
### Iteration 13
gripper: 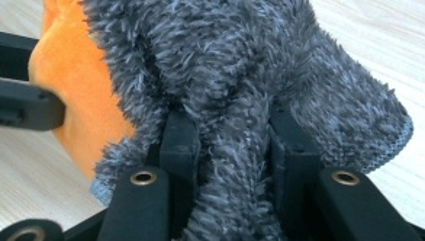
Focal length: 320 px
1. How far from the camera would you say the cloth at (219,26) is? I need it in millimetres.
88
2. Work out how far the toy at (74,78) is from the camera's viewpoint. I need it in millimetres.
114

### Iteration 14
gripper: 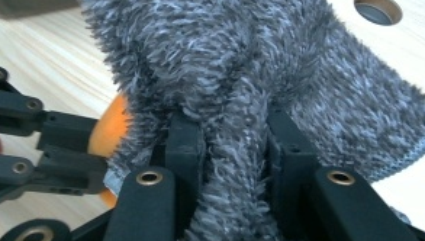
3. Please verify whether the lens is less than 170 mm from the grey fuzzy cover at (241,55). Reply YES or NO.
YES.
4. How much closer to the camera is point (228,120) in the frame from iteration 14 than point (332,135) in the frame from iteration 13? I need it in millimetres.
25

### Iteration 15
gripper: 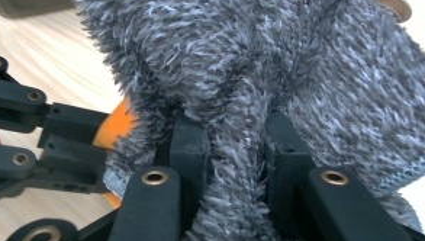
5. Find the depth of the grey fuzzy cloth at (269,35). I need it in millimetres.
91
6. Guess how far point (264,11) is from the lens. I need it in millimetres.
93
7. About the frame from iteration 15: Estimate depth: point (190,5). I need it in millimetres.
84
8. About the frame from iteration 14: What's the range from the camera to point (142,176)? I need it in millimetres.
72

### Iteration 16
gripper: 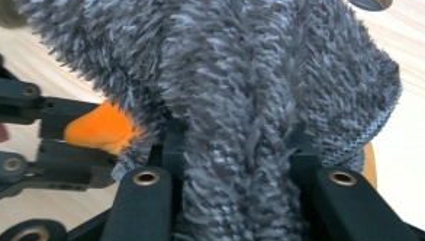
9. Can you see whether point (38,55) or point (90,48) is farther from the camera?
point (38,55)
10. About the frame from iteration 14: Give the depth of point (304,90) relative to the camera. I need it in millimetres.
120
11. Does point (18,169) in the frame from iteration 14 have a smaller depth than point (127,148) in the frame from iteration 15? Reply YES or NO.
NO.
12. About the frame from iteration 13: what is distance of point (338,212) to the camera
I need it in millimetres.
62
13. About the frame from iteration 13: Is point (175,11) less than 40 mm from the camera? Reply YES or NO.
NO.
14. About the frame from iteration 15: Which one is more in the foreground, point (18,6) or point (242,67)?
point (242,67)
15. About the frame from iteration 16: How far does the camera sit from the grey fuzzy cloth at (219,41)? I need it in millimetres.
77
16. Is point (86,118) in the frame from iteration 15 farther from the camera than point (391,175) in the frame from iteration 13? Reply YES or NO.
NO.
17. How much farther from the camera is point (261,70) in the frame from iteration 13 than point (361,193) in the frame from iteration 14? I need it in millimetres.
24
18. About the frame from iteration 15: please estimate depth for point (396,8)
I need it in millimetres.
324
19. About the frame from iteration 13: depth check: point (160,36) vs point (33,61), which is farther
point (33,61)
